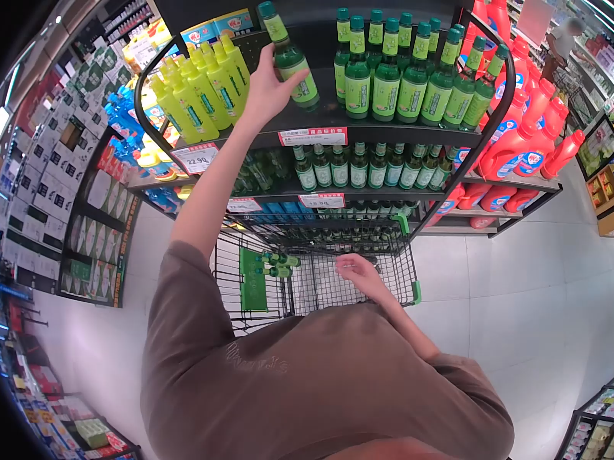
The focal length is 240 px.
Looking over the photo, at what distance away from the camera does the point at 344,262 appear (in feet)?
1.80

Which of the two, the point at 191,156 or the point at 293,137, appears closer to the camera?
the point at 293,137

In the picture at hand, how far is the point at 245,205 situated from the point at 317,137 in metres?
0.43

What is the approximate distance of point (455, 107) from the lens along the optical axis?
354 mm

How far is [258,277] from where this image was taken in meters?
0.98

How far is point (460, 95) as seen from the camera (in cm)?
32.4

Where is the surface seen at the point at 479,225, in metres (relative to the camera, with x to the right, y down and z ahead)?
(1.094, -0.025, 1.213)

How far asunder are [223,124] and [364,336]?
0.54 metres

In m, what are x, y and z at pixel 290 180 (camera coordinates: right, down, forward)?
(-0.055, -0.160, 0.763)

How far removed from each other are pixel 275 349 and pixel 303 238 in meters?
0.87

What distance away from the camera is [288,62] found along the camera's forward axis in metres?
0.31

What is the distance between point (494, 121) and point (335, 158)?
414 mm

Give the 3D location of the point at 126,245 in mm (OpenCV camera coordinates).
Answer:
(-1762, 149, 1802)

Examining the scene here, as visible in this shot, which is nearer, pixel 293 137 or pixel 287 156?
pixel 293 137

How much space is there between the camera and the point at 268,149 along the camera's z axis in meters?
0.63

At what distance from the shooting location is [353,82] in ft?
1.21

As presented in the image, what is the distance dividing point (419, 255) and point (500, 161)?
989 millimetres

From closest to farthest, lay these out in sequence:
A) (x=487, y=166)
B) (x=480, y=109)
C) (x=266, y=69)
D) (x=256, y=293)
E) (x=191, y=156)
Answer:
(x=266, y=69), (x=480, y=109), (x=191, y=156), (x=487, y=166), (x=256, y=293)

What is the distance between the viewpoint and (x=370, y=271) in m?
0.49

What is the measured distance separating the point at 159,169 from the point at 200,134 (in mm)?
531

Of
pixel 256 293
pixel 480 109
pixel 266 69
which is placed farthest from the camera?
pixel 256 293

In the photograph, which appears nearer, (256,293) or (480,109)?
(480,109)

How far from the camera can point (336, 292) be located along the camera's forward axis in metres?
1.09
